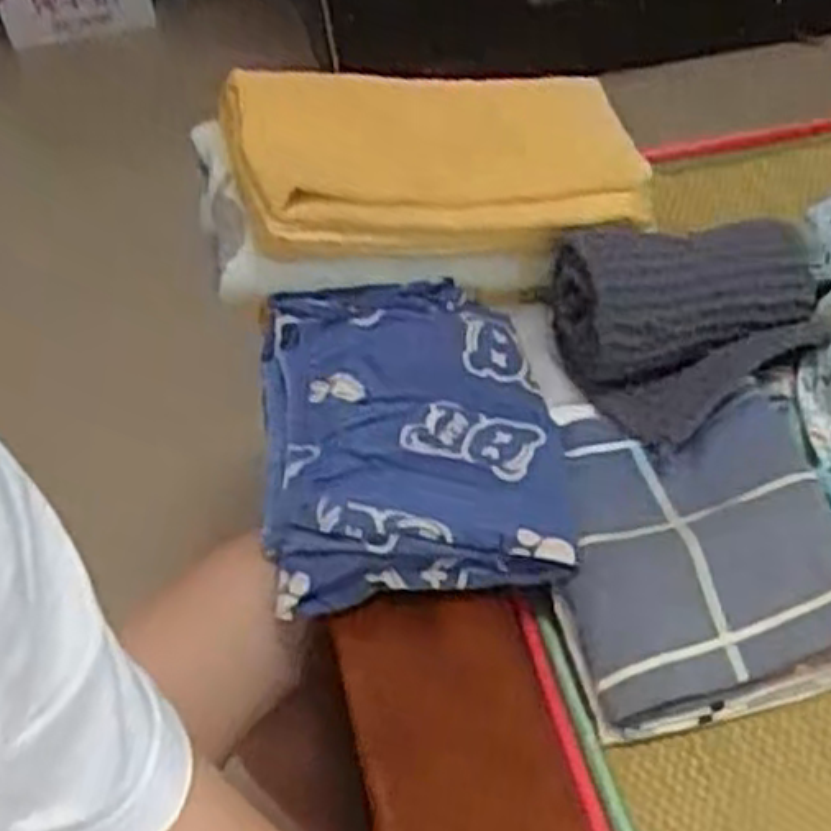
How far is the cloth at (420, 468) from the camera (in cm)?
83.2
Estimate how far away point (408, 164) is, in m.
0.863
